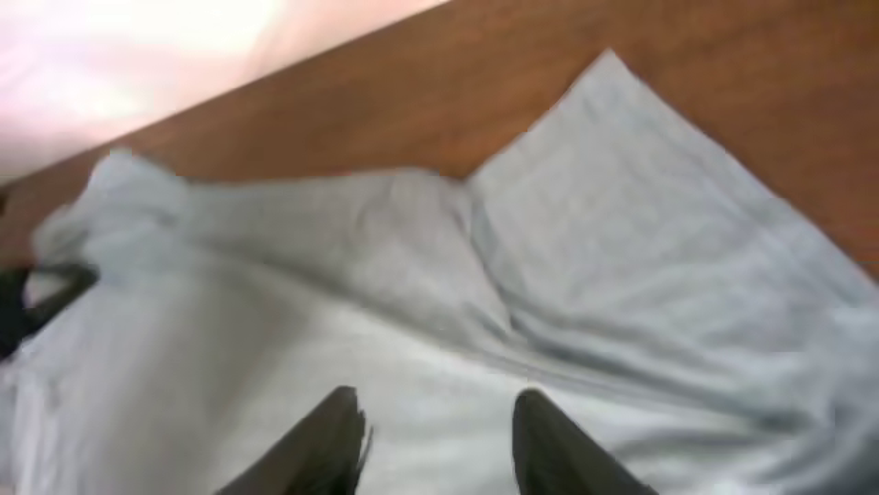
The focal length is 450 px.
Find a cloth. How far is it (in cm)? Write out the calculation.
Position in the image: (275, 330)
Endpoints: (99, 273), (863, 273)
Size in pixels = 863 - 99 = 764 px
True size ≈ 54.8 cm
Distance = focal length * true size / size in pixels = 450 * 54.8 / 764 = 32.3 cm
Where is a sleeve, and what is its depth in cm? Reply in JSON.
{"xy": [646, 179], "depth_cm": 25.2}
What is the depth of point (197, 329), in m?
0.351
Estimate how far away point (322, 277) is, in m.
0.318
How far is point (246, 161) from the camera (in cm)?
37.1
